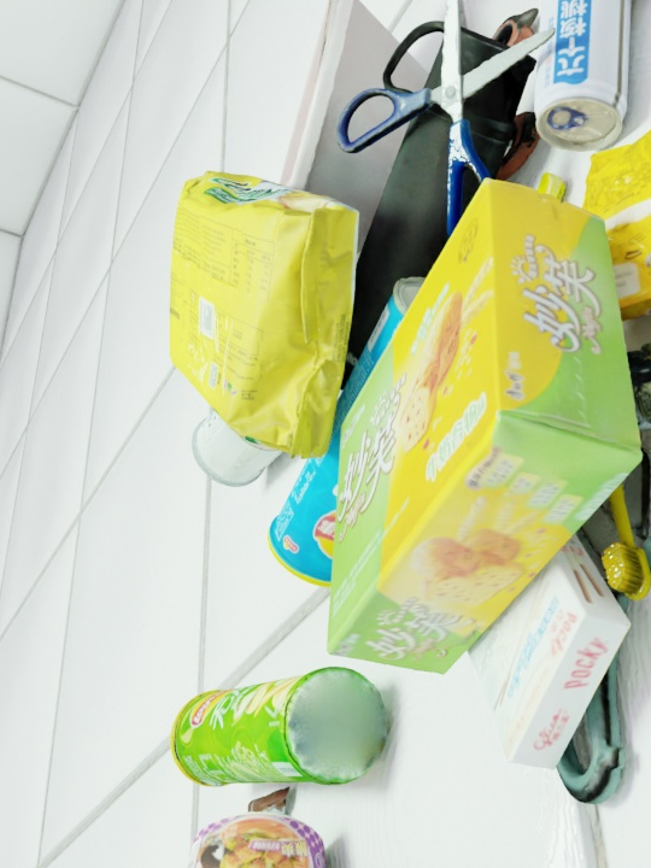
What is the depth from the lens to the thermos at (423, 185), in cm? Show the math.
Opposite edges: (405, 39), (361, 355)
True size parallel to the image plane: about 21.1 cm
Size in the image = sqrt((405 - 361)^2 + (355 - 39)^2) = 319 px
Focal length: about 1110 px
Depth = focal length * true size / size in the image = 1110 * 21.1 / 319 = 73.4 cm
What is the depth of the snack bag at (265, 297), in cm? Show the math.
Opposite edges: (266, 180), (268, 448)
True size parallel to the image plane: about 17.8 cm
Size in the image = sqrt((268 - 266)^2 + (448 - 180)^2) = 268 px
Depth = focal length * true size / size in the image = 1110 * 17.8 / 268 = 73.7 cm
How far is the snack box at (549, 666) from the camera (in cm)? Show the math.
Opposite edges: (576, 537), (512, 762)
True size parallel to the image plane: about 11.8 cm
Size in the image = sqrt((576 - 512)^2 + (762 - 537)^2) = 234 px
Depth = focal length * true size / size in the image = 1110 * 11.8 / 234 = 56.0 cm
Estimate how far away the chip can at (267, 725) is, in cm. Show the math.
Opposite edges: (171, 728), (390, 725)
True size parallel to the image plane: about 15.0 cm
Size in the image = sqrt((390 - 171)^2 + (728 - 725)^2) = 219 px
Depth = focal length * true size / size in the image = 1110 * 15.0 / 219 = 76.0 cm
